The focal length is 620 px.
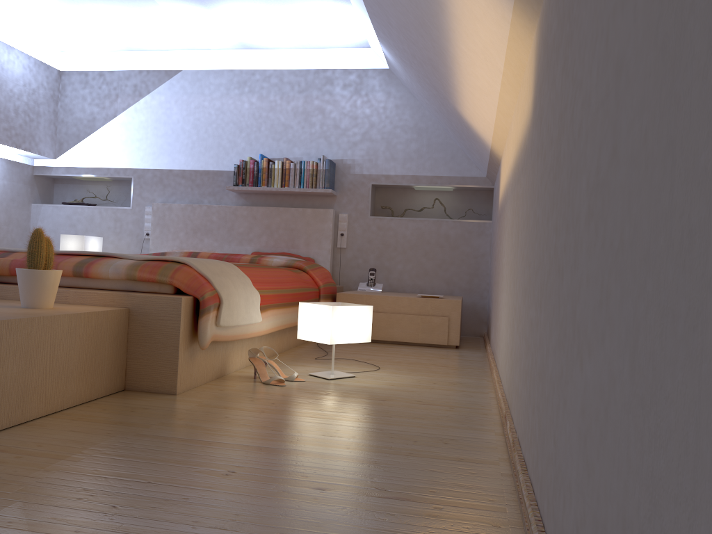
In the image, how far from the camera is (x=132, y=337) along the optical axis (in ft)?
7.52

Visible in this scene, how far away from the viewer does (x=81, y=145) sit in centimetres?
571

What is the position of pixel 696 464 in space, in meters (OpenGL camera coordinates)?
(0.23, -0.13, -0.41)

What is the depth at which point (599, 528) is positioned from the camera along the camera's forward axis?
68 centimetres

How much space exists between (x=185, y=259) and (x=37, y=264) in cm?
56

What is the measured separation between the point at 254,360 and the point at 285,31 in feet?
10.7

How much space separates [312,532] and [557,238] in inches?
27.8

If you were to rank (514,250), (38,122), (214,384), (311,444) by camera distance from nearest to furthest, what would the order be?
1. (311,444)
2. (514,250)
3. (214,384)
4. (38,122)

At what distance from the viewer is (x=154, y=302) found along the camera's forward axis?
228 centimetres

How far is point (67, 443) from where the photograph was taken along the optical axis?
5.26 feet

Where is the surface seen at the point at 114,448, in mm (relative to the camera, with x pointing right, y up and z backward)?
(-621, -468, -1586)

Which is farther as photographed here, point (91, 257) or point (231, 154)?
point (231, 154)

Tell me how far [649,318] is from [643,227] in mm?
89

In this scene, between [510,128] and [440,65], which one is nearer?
[510,128]

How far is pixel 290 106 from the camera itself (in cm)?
535

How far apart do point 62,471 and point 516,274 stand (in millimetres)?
1471

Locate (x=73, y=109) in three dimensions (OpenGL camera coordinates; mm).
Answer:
(-2627, 1464, -5732)

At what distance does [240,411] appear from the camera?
205 centimetres

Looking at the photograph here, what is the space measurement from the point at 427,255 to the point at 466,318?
61 cm

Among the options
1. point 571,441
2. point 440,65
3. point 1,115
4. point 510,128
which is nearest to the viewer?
point 571,441

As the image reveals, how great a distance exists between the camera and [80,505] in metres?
1.21

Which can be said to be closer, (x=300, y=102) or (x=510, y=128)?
(x=510, y=128)

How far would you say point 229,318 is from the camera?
2.52 m
